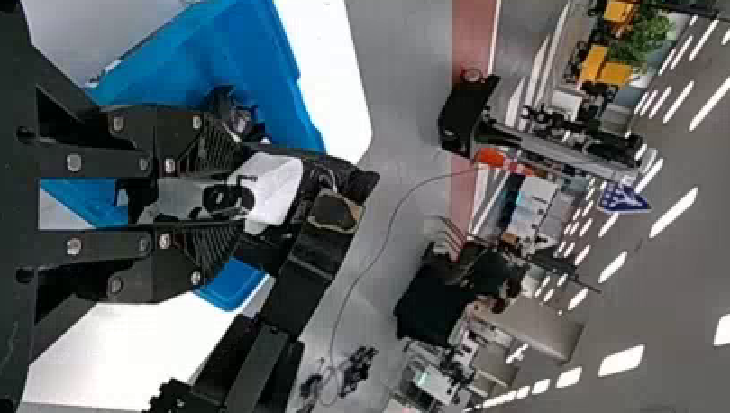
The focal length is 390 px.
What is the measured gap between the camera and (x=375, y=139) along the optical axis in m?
2.50

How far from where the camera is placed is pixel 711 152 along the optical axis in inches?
199.05

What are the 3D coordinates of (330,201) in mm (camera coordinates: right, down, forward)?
(-17, -3, 199)

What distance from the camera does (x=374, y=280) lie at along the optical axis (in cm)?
364.1

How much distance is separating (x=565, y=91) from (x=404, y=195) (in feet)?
21.56

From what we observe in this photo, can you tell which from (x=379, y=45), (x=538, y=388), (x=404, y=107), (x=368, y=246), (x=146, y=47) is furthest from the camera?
(x=538, y=388)

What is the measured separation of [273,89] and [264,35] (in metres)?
0.07

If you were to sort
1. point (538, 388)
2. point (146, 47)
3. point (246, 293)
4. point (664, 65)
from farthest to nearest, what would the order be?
point (664, 65) > point (538, 388) > point (246, 293) > point (146, 47)

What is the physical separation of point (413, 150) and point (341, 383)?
2.57 metres

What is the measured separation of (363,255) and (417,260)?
5.546 feet

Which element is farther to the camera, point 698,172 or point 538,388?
point 538,388

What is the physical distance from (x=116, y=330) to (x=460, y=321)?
4.52m

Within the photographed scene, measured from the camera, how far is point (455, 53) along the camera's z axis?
2990 mm

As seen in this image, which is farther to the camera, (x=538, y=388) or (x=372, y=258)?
(x=538, y=388)

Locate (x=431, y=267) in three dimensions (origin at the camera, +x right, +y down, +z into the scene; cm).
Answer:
(78.7, 72.6, 461.9)

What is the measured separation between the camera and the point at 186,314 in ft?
1.80

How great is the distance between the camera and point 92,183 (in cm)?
31.5

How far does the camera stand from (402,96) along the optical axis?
8.410 feet

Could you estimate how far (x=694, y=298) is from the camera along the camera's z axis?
379.9cm

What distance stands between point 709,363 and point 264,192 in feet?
14.17

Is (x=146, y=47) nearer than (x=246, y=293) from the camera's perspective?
Yes

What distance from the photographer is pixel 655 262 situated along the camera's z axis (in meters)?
4.97

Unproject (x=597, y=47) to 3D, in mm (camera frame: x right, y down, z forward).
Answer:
(4981, -3405, 8251)
